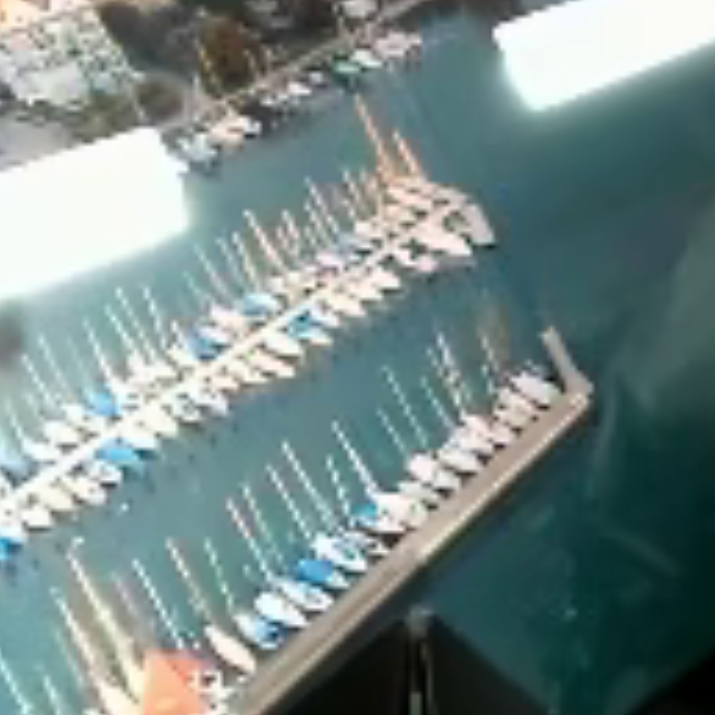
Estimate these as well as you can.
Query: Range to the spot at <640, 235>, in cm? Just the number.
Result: 76.2
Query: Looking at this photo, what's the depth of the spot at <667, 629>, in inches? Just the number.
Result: 27.3
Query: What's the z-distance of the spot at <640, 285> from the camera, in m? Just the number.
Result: 0.752
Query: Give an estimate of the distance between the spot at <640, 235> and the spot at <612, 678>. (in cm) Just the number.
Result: 25.3
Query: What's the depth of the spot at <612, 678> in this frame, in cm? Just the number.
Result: 66.9
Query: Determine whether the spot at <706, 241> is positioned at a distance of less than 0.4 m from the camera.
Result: no
